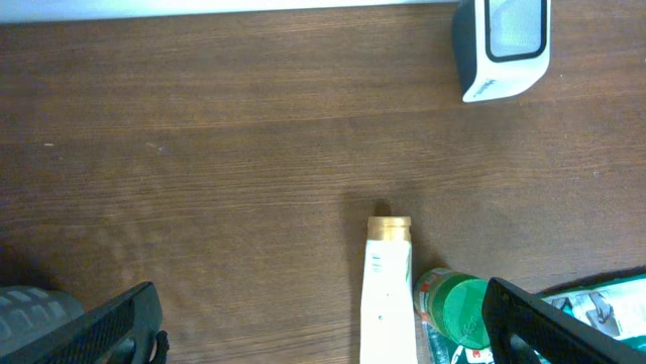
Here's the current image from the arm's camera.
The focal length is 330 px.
how far do I still have to push forward to be even with the white barcode scanner
Report lengths in m. 0.326 m
In the camera's picture, would you move the gripper up or down to point at the white barcode scanner? Up
Tell me the sideways distance I'd have to cover to line up with the white barcode scanner. Report lengths in m. Right: 0.194 m
